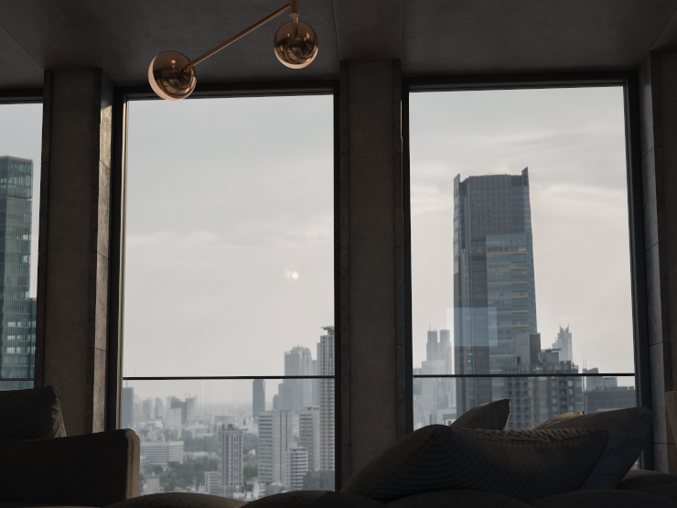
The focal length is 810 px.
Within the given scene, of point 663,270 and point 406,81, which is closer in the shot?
point 663,270

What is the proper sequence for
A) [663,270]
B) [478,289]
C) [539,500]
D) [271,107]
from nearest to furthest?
[539,500]
[663,270]
[478,289]
[271,107]

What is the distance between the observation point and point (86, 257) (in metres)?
5.13

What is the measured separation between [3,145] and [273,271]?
2.06 metres

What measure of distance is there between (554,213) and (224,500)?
447 centimetres

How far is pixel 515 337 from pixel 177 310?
7.22 feet

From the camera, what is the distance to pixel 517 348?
5.11 meters

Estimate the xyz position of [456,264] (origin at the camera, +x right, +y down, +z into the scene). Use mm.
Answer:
(760, 69, 5254)

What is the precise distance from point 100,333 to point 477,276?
2429mm

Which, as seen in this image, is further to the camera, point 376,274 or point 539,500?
point 376,274

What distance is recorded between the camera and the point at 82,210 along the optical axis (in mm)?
5190

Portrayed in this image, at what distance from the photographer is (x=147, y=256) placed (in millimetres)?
5381

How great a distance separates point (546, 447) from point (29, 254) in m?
4.76

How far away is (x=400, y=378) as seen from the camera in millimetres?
4819

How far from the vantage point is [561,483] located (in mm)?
1351

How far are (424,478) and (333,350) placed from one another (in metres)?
4.02

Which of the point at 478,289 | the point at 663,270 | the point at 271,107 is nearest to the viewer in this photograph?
the point at 663,270

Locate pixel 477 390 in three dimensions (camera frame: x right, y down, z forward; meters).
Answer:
(0.88, 0.86, 5.07)

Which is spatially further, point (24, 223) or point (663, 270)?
point (24, 223)

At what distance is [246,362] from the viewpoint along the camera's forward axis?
5.19 metres

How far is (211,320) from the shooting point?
527cm

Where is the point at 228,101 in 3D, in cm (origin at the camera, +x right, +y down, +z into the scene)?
(-74, -102, 558)

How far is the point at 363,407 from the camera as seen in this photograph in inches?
190
